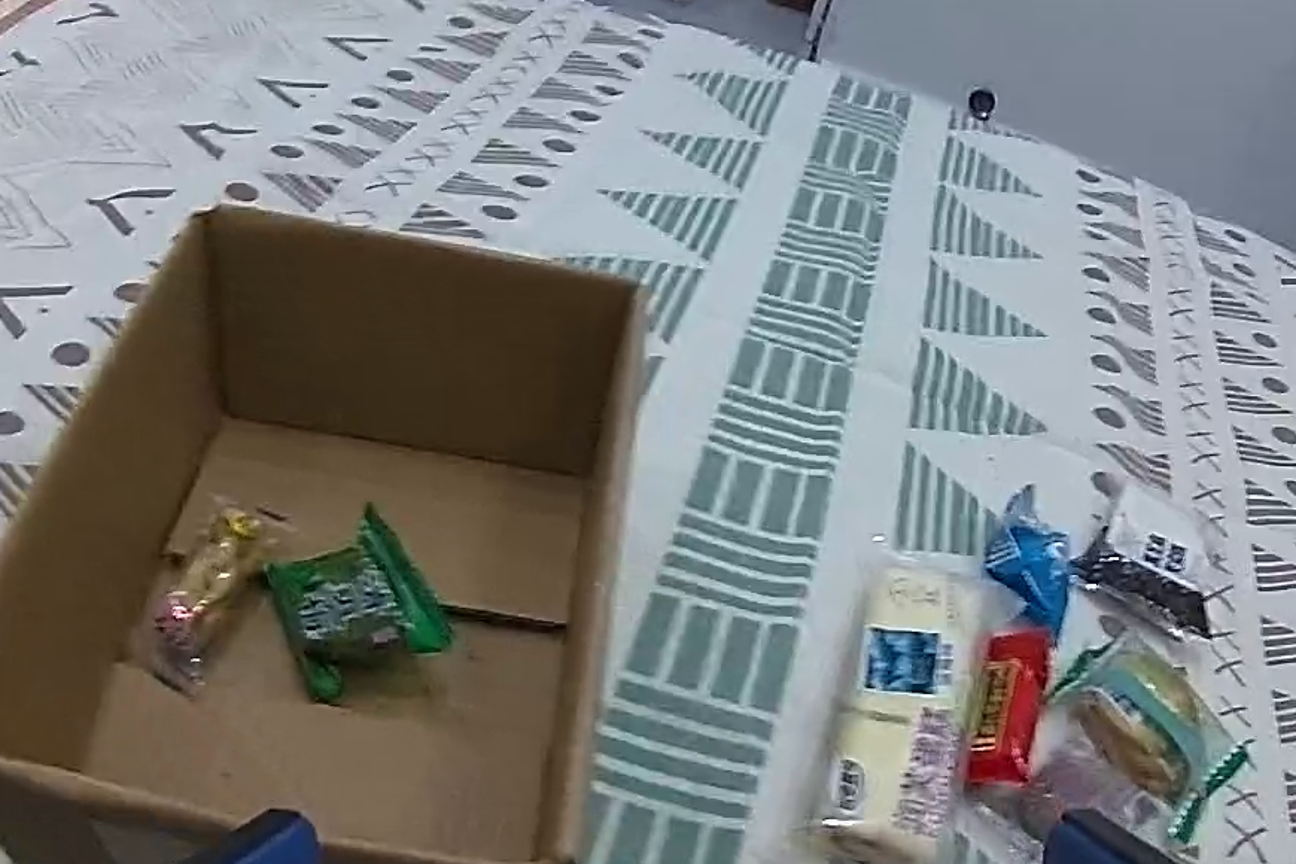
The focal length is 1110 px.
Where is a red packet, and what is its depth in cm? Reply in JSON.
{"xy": [1015, 666], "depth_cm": 38.7}
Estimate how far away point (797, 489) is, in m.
0.443
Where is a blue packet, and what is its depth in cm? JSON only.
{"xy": [1024, 551], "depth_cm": 42.3}
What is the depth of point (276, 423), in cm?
38.9
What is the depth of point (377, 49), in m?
0.632
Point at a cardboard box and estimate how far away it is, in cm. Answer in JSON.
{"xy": [312, 370], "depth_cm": 37.1}
